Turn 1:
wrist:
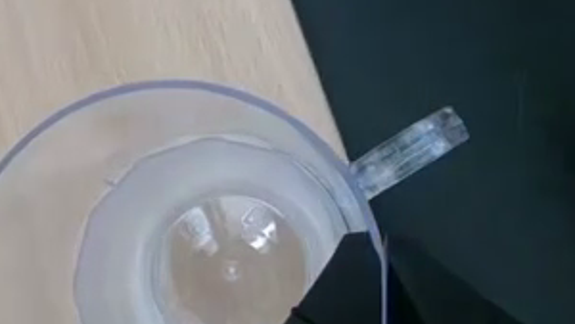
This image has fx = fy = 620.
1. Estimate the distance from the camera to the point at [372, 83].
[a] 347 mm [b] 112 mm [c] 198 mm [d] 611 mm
[a] 347 mm
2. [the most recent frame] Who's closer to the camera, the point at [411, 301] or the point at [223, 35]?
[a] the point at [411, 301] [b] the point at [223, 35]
[a] the point at [411, 301]
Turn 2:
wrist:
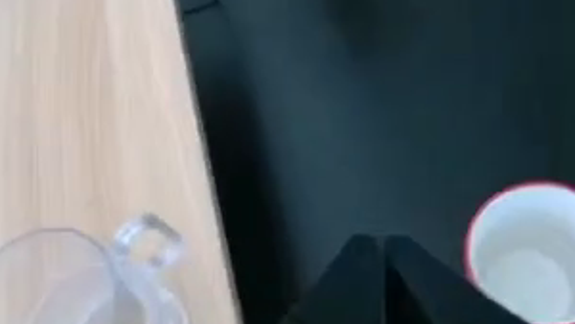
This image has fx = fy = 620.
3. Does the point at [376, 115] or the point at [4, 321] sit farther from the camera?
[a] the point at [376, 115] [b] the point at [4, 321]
[a] the point at [376, 115]
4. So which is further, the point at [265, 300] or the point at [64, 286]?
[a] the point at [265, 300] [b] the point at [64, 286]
[a] the point at [265, 300]
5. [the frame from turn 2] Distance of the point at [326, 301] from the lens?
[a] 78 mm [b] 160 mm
[a] 78 mm
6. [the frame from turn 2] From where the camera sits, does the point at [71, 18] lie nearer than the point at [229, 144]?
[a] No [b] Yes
[b] Yes
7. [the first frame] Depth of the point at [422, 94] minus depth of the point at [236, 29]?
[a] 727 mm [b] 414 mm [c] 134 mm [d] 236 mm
[c] 134 mm
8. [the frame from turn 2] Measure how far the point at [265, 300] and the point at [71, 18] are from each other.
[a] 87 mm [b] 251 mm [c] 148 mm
[b] 251 mm
